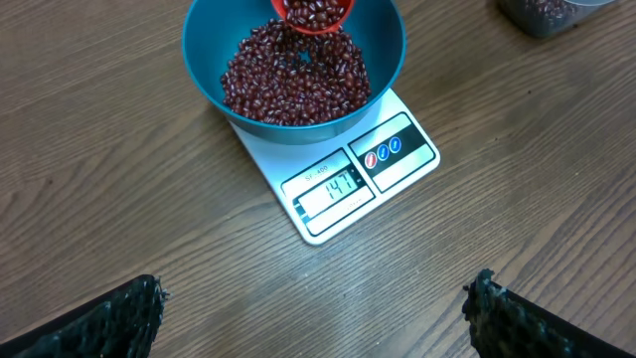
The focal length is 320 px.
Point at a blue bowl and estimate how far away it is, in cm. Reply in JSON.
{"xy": [222, 21], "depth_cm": 27.4}
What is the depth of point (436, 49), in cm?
37.0
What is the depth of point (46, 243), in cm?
28.2
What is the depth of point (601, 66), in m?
0.368
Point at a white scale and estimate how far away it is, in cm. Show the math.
Location: (334, 177)
Edge pixels: (271, 188), (403, 103)
Apparent size = √((403 - 271)² + (188 - 103)²) = 157 px
True size ≈ 15.2 cm
Depth = focal length · true size / apparent size = 320 · 15.2 / 157 = 31.0 cm
